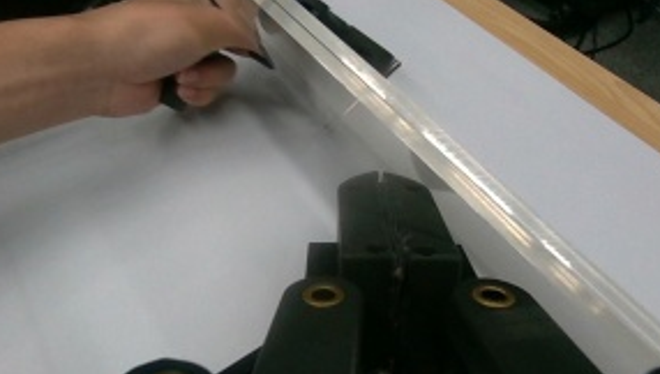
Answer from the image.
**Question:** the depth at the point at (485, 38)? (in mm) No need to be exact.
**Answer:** 459 mm.

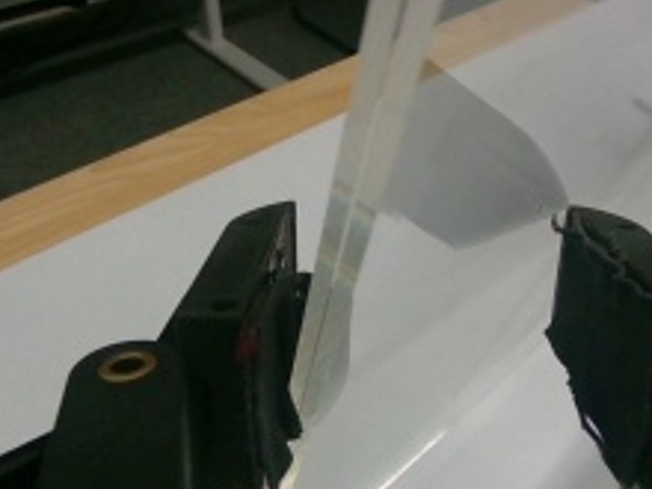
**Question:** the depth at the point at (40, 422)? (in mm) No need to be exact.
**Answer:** 251 mm.

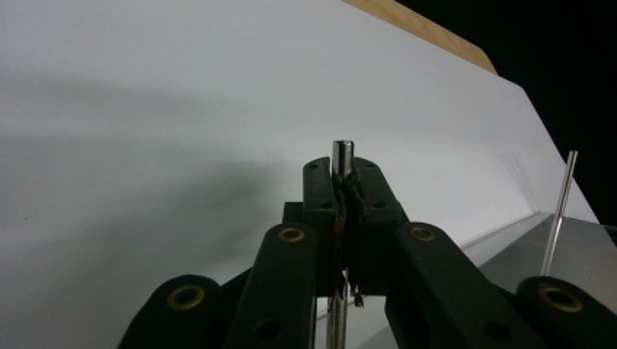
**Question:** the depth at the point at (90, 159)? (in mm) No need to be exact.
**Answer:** 93 mm.

